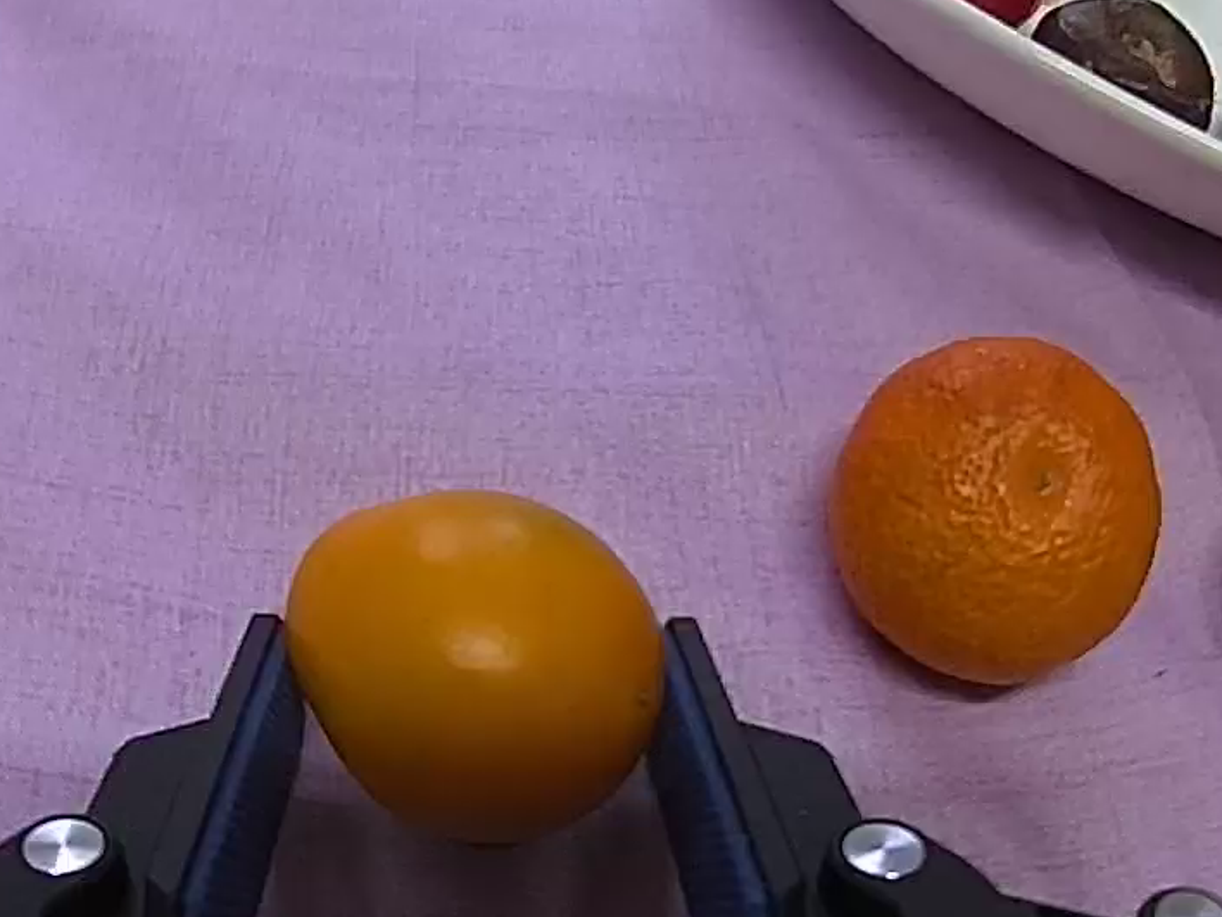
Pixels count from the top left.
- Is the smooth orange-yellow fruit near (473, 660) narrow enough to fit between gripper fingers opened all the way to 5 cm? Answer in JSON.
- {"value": true}
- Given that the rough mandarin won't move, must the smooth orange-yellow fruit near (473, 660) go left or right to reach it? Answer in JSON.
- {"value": "right"}
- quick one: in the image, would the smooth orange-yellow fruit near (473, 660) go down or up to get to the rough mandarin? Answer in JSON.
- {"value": "up"}
